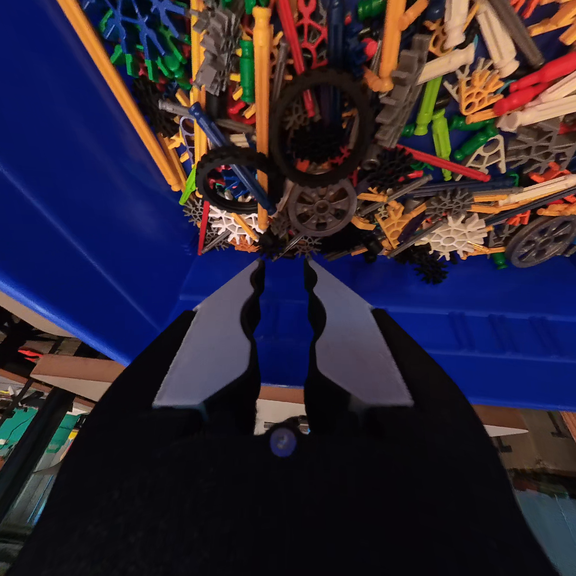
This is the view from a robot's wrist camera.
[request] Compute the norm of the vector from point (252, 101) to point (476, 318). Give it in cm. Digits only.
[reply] 16.8
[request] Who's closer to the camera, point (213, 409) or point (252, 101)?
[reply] point (213, 409)
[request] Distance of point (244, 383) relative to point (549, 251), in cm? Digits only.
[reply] 20.9
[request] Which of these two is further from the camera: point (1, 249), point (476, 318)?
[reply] point (476, 318)
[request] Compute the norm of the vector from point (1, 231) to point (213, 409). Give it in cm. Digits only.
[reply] 8.3
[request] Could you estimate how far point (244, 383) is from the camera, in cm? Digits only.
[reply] 6.8
